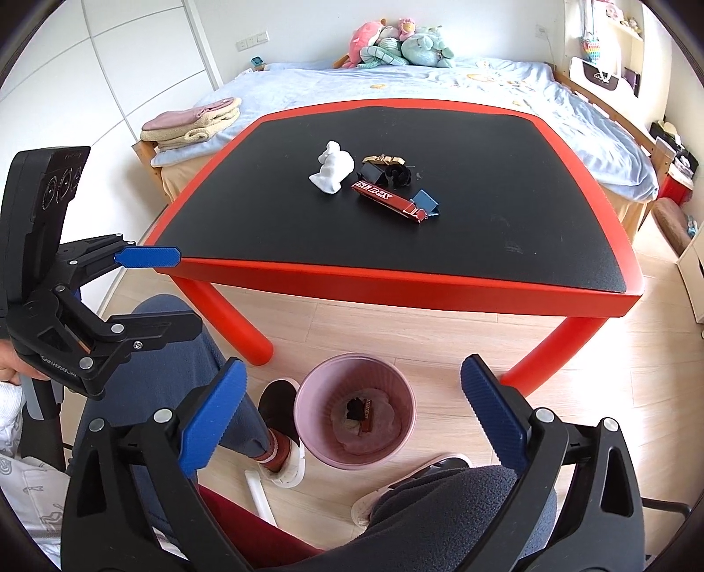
Estimate how far from the lens point x=188, y=169 is.
Answer:
0.822 m
Find the depth of point x=133, y=164.
Answer:
1.041 m
Now determine: point x=311, y=434 or point x=560, y=306, which is farther from the camera?
Answer:
point x=311, y=434
